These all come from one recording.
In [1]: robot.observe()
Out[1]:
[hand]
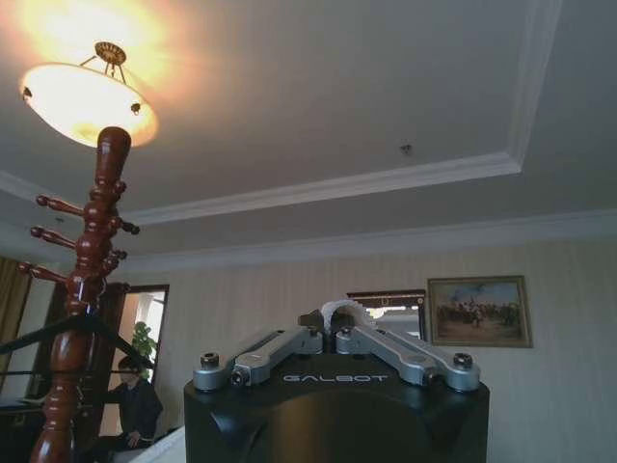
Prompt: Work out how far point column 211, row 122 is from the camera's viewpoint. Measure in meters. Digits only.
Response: 2.43

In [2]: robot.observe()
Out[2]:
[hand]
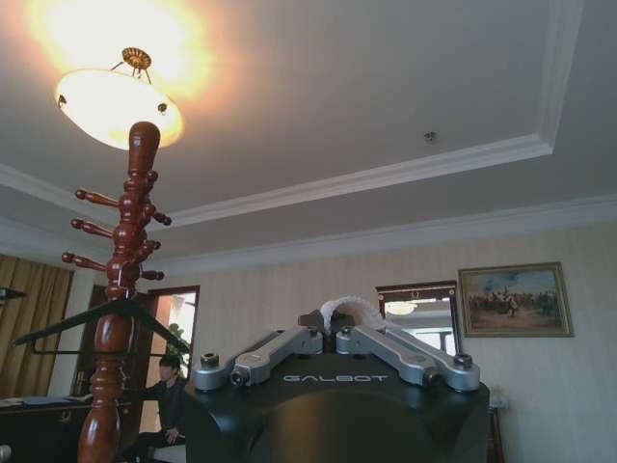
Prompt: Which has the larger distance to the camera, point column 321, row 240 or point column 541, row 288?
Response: point column 321, row 240

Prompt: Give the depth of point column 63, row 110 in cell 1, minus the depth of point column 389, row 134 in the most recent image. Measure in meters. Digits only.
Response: -0.87

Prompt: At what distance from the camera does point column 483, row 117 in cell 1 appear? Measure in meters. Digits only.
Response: 2.29

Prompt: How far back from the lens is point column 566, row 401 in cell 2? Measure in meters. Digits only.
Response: 2.86

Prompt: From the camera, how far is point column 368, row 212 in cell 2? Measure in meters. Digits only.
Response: 3.56

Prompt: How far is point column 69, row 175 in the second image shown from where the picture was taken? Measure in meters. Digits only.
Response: 3.23

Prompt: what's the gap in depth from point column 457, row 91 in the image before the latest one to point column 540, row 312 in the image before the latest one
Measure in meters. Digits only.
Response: 1.08

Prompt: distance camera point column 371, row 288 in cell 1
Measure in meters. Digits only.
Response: 3.79

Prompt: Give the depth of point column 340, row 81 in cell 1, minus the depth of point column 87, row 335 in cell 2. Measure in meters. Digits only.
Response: -2.54

